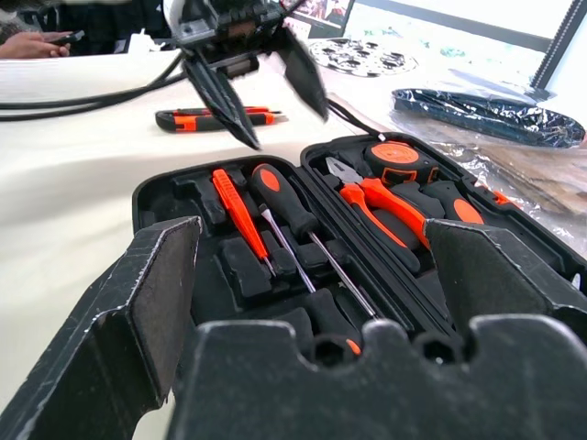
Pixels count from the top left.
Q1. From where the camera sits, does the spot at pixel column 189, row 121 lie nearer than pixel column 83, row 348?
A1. no

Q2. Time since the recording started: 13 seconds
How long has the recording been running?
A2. The recording has been running for 13 seconds.

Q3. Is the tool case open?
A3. Yes, the tool case is open.

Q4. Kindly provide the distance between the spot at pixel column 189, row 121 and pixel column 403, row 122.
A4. Best guess: 25.9 cm.

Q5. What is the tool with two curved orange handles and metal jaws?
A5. A pair of pliers

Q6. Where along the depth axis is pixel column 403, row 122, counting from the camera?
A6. The depth is 45.3 cm.

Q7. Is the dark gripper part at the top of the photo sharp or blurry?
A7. It is blurry.

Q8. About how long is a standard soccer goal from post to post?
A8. About 7.3 metres

